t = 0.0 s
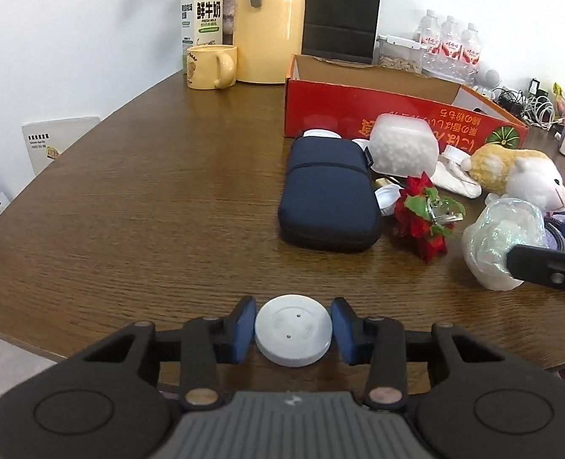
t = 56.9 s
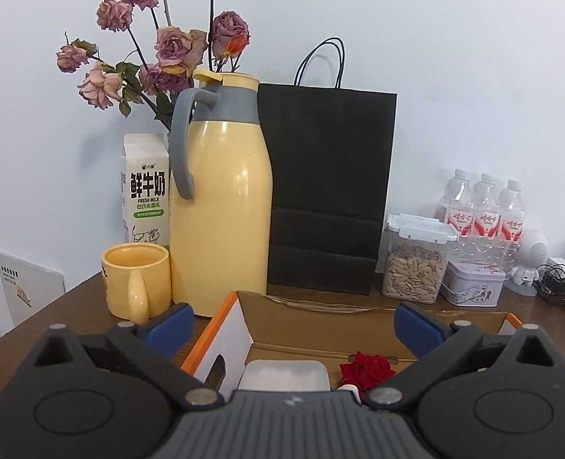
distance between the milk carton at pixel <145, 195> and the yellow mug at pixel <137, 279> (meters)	0.18
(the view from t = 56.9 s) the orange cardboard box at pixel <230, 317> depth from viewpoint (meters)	0.29
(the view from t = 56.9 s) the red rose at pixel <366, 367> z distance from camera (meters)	0.27
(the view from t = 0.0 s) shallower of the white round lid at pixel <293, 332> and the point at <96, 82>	white round lid at pixel <293, 332>
